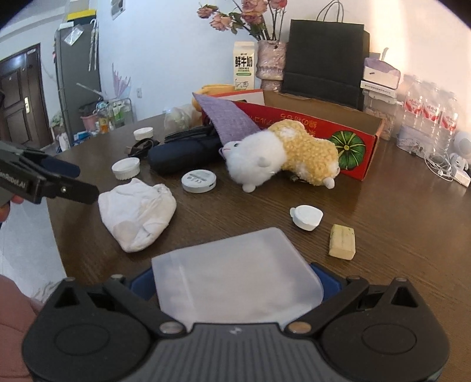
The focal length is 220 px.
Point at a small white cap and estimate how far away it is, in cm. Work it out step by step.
Position in the image: (197, 181)
Edge pixels: (181, 181), (215, 181)
Span in pixels = 215 - 181 = 34 px
True span ≈ 4.1 cm
Distance from the camera = focal length * true span / span in pixels = 220 * 4.1 / 34 = 26.5 cm
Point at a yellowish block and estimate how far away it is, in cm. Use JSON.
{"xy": [342, 236], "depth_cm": 17.8}
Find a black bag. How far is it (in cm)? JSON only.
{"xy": [326, 55], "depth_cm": 48.3}
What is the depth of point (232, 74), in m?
0.870
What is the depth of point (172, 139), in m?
0.306
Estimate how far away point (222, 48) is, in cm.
81.9
